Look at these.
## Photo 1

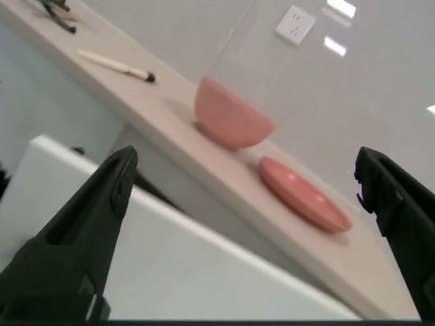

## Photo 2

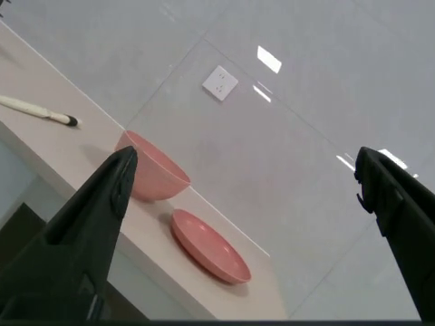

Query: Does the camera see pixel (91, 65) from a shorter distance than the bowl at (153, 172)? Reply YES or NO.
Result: NO.
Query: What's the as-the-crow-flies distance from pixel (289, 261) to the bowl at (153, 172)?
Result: I get 62.2 centimetres.
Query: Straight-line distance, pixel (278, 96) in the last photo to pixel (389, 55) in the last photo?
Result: Around 34.7 centimetres, point to point.
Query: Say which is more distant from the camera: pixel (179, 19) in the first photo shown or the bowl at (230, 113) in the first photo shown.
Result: It would be pixel (179, 19) in the first photo shown.
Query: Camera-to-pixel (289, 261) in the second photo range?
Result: 89.6 centimetres from the camera.
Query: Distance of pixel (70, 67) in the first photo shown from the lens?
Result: Estimated at 37.5 centimetres.
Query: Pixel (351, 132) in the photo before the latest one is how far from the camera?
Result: Its depth is about 80.5 centimetres.
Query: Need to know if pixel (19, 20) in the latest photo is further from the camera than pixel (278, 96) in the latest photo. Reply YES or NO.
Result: YES.
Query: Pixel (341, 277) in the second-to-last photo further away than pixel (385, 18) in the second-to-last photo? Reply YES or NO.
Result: NO.
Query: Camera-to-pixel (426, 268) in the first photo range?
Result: It's 7.7 centimetres away.
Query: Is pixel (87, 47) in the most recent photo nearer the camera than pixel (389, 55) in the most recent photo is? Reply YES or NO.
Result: NO.
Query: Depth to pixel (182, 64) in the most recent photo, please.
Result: I'd say 96.5 centimetres.
